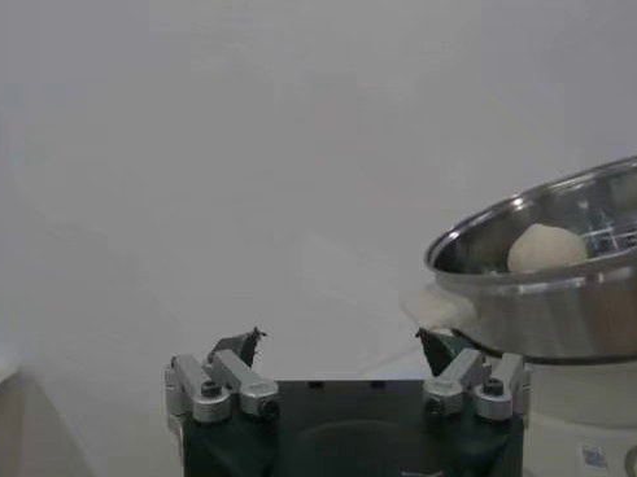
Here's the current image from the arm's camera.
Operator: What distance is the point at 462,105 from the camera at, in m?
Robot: 0.688m
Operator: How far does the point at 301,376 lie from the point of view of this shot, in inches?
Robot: 29.1in
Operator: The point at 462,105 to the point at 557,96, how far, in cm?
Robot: 16.0cm
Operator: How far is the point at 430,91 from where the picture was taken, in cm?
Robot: 68.2cm
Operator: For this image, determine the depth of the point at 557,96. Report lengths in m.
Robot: 0.696m
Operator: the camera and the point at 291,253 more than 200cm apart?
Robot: No
